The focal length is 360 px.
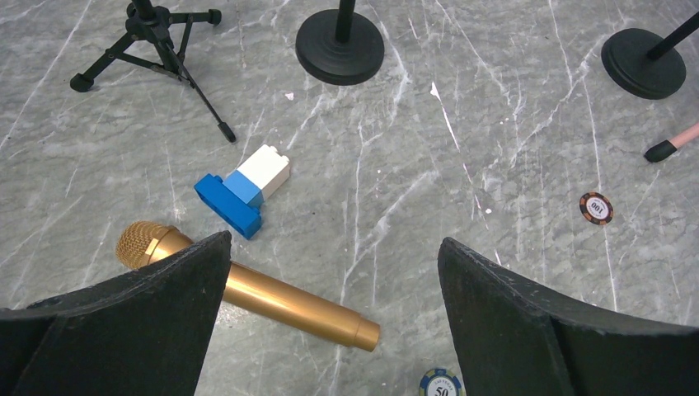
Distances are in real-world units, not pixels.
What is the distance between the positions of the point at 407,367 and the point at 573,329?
294 millimetres

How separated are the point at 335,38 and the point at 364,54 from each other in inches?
1.56

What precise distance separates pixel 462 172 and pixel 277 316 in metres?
0.253

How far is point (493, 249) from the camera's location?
375 mm

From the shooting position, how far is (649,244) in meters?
0.402

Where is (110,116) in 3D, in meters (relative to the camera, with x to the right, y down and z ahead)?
(-0.253, -0.089, 0.374)

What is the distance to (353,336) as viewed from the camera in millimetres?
301

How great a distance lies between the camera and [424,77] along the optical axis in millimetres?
447

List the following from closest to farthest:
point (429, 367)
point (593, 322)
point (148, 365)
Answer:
1. point (593, 322)
2. point (148, 365)
3. point (429, 367)

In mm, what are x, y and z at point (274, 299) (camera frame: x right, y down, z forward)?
(-63, 83, 300)

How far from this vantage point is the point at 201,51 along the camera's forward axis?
16.47 inches

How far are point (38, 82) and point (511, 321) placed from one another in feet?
1.638

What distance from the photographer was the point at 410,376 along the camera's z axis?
321 millimetres

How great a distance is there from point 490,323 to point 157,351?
0.088 m

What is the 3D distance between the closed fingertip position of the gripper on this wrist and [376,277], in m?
0.211

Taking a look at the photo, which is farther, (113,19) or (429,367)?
(113,19)

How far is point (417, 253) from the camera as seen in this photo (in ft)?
1.191

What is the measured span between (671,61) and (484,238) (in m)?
0.400

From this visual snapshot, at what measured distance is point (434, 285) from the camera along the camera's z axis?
13.91 inches

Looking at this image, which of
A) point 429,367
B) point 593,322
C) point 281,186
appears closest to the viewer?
point 593,322

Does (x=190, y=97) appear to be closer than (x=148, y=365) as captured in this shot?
No

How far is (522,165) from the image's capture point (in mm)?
418

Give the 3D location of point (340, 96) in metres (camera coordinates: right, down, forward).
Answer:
(-0.010, -0.122, 0.420)

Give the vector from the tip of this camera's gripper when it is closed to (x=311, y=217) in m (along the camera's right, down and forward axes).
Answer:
(-0.031, 0.000, 0.214)

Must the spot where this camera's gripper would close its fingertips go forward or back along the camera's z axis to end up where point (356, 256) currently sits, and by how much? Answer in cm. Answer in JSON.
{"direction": "forward", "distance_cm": 20.5}

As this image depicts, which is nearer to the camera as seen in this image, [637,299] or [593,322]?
[593,322]

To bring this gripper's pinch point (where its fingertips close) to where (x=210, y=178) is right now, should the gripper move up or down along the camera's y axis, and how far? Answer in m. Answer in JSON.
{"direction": "up", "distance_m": 0.038}
